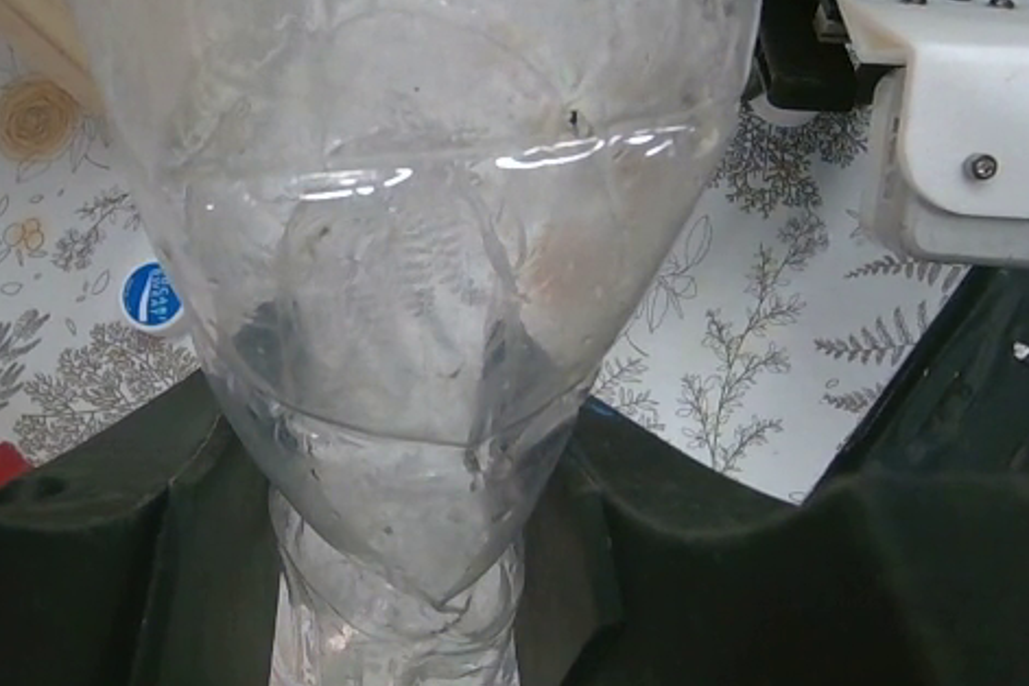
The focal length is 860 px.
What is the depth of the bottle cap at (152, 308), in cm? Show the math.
True size ~ 2.9 cm
Edges: (131, 272), (169, 335)
Size in the image = sqrt((169 - 131)**2 + (335 - 272)**2) = 74 px
Depth = focal length * true size / size in the image = 860 * 2.9 / 74 = 33.7 cm
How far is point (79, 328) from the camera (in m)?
0.35
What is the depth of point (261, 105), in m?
0.07
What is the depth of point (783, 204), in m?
0.33
